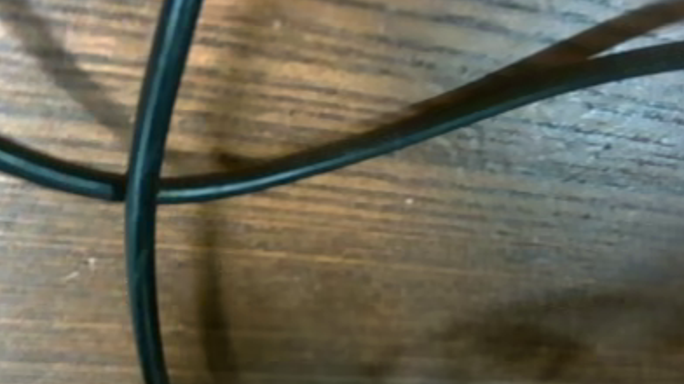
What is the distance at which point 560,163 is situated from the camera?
0.286 feet

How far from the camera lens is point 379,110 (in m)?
0.077

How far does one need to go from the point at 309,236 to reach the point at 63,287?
0.037 metres

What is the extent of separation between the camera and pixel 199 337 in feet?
0.286

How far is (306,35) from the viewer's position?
0.232ft

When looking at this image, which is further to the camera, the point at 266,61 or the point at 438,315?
the point at 438,315

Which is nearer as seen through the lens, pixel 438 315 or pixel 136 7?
pixel 136 7

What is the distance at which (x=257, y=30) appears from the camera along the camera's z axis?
69 mm

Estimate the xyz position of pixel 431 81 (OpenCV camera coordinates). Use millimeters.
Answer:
(12, -14, 77)

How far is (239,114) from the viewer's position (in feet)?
0.239

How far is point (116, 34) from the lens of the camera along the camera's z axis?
0.066 m

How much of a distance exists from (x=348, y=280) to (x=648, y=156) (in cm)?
4.9

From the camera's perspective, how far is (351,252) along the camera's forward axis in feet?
0.282

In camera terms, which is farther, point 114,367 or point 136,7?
point 114,367

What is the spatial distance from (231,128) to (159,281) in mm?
26

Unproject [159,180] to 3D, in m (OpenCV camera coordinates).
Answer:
(-0.024, -0.001, 0.074)

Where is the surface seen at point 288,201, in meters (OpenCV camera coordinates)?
(-0.008, 0.001, 0.080)

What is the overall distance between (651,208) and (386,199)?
4.4cm

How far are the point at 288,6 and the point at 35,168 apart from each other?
0.038 m

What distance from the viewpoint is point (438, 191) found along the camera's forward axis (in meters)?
0.085

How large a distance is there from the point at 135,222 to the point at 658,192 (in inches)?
3.14
